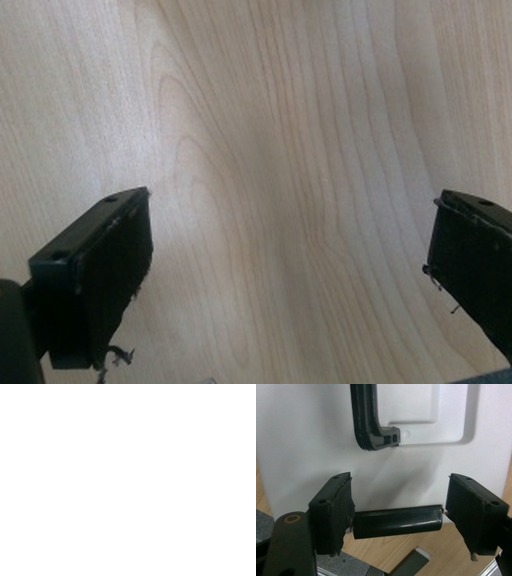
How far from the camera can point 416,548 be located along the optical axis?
0.551 feet

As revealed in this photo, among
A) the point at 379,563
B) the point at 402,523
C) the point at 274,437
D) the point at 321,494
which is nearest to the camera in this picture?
the point at 321,494

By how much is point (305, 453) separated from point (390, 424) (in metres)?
0.058

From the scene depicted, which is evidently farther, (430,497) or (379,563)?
(379,563)

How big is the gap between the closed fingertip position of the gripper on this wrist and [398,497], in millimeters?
15

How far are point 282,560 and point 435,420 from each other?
0.373 feet

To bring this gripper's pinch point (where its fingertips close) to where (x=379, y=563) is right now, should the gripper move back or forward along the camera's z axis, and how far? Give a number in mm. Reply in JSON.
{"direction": "forward", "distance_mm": 53}

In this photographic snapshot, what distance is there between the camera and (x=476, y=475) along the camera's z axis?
13.0 centimetres

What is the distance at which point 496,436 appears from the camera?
4.85 inches

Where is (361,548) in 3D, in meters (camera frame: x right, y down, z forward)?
(-0.021, 0.063, 0.159)

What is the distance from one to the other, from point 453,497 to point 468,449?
4.9cm

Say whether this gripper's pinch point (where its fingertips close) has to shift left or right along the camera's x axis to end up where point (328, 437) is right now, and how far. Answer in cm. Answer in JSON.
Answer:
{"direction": "left", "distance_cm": 4.5}

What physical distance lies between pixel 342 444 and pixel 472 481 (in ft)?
0.263

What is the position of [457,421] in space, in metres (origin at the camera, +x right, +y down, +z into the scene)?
(0.051, -0.040, 0.121)

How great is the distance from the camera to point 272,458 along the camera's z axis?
111mm

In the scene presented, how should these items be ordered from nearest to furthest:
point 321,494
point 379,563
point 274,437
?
point 321,494, point 274,437, point 379,563

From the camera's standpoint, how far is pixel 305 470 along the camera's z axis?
0.116m

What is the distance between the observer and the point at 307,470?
4.55 inches

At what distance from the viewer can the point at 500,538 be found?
0.236 ft

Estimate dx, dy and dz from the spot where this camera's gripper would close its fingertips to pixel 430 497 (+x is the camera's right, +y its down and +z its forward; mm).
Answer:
(25, 5, 16)

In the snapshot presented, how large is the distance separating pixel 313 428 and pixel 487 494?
104 mm

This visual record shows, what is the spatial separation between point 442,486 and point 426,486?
0.040ft

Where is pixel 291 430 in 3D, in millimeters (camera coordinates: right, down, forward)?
(-58, -31, 109)

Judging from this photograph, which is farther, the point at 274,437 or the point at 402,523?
the point at 402,523

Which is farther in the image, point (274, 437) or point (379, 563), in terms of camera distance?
point (379, 563)

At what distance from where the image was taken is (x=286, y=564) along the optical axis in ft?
0.160

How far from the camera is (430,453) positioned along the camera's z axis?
0.121m
